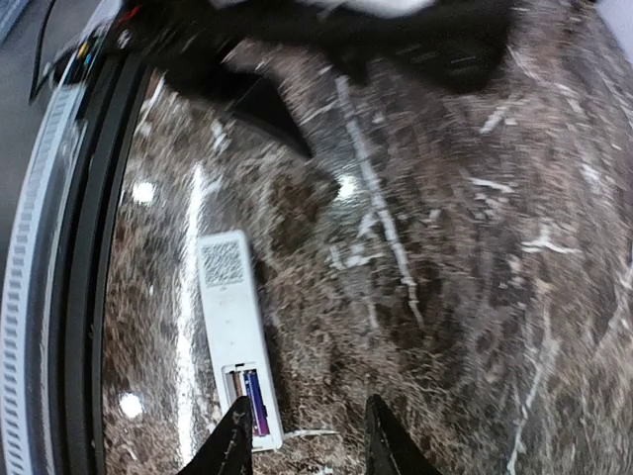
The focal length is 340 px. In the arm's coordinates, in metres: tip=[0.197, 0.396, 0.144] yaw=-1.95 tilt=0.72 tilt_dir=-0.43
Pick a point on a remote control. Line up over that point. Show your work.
Remote control: at (231, 322)
Spot straight below the gripper: (301, 365)
Offset right in the image ≈ -0.045 m
Offset up in the image ≈ 0.030 m
Image right, in the arm's axes = (cos(yaw), sin(yaw)) = (cos(-1.95), sin(-1.95)) = (-0.370, -0.929)
Image up, in the arm's axes = (-sin(yaw), cos(yaw)) = (0.929, -0.370)
Move = offset right * image right + offset up * image up = -0.045 * (-0.370, -0.929) + 0.030 * (0.929, -0.370) = (0.045, 0.031) m
Target = tip + move = (0.197, 0.396) + (0.045, 0.031) = (0.242, 0.427) m
Distance to move = sqrt(0.045^2 + 0.031^2) = 0.055 m
Lined up before moving (within 0.02 m)? 0.055 >= 0.02, so no
